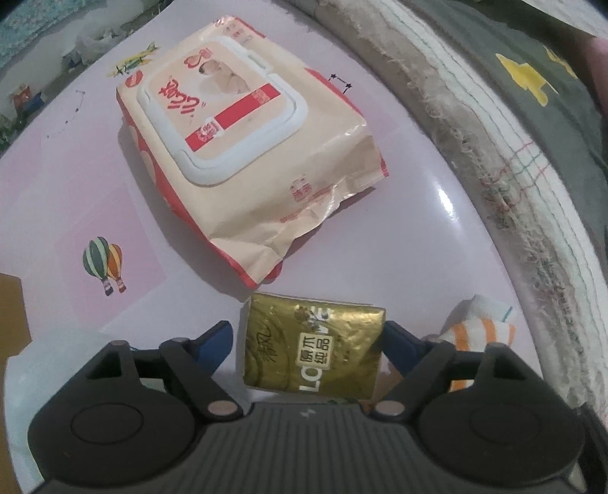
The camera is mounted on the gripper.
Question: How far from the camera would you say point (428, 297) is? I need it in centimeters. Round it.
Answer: roughly 17 cm

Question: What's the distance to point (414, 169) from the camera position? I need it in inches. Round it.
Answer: roughly 7 in

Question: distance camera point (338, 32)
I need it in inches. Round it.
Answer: roughly 7 in

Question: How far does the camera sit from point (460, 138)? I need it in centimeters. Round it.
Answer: roughly 16 cm

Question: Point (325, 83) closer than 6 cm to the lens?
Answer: no

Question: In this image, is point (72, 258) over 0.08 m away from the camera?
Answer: yes

